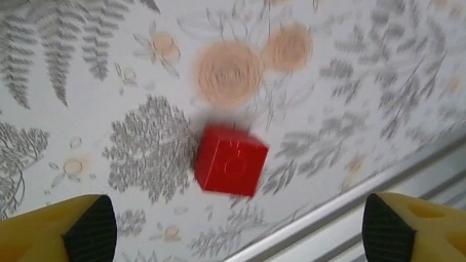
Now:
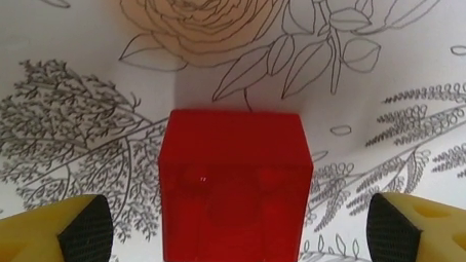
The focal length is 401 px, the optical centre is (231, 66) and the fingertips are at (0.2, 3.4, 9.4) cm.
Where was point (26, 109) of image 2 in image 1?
[138, 118]
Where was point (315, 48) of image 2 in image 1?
[264, 109]
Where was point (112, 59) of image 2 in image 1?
[186, 101]
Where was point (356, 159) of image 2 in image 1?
[270, 163]
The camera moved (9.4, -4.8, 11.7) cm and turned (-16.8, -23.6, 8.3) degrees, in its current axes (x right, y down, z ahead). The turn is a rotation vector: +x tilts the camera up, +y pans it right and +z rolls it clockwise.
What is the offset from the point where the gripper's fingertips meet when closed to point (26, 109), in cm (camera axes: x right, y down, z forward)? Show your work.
In image 1: (138, 118)
Lens distortion: small
With the camera's turn undone = (138, 118) rotated by (16.8, 23.6, -8.3) degrees = (306, -1)
Shift in x = 306 - 26 = 280 px
Pixels from centre = 306 - 231 = 75 px
Depth = (focal length * move right - pixels from centre * move ahead) / shift = (401 * 9.4 - 75 * 11.7) / 280 = (3769.4 - 877.5) / 280 = 2891.9 / 280 = 10.3 cm
Right of the camera = (x - centre x) * depth / focal length = (26 - 231) * 10.3 / 401 = -5.3 cm
Down from the camera = (y - centre y) * depth / focal length = (109 - 66) * 10.3 / 401 = 1.1 cm
From the fingertips = (right, down, depth) - fingertips = (-5.3, 1.1, 10.3) - (0.2, 3.4, 9.4) = (-5.5, -2.3, 0.9) cm
Between the fingers? no
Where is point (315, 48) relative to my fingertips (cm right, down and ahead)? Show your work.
In image 1: (264, 109)
Lens distortion: small
With the camera's turn undone = (264, 109) rotated by (16.8, 23.6, -8.3) degrees = (447, -33)
Shift in x = 447 - 315 = 132 px
Pixels from centre = 447 - 231 = 216 px
Depth = (focal length * move right - pixels from centre * move ahead) / shift = (401 * 9.4 - 216 * 11.7) / 132 = (3769.4 - 2527.2) / 132 = 1242.2 / 132 = 9.4 cm
Right of the camera = (x - centre x) * depth / focal length = (315 - 231) * 9.4 / 401 = 2.0 cm
Down from the camera = (y - centre y) * depth / focal length = (48 - 66) * 9.4 / 401 = -0.4 cm
From the fingertips = (right, down, depth) - fingertips = (2.0, -0.4, 9.4) - (0.2, 3.4, 9.4) = (1.8, -3.8, 0.0) cm
Between the fingers? no
